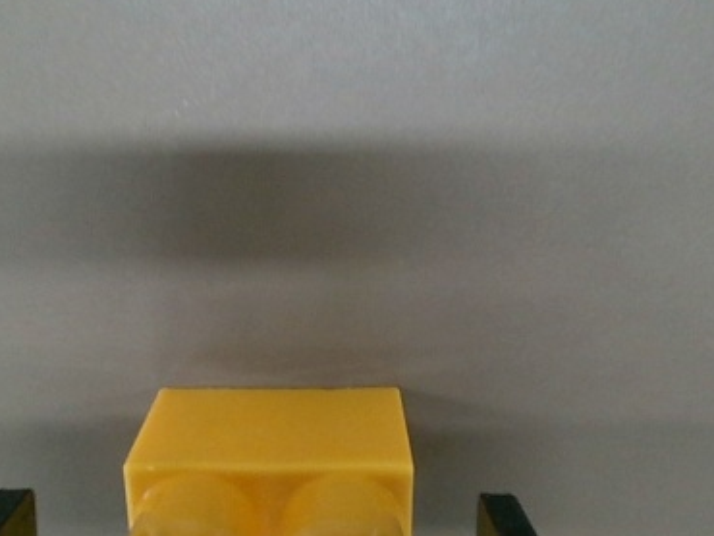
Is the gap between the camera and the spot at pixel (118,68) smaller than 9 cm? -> no
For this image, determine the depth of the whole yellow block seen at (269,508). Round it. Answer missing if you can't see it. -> 16 cm
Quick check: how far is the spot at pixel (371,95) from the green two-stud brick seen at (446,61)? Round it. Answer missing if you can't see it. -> missing
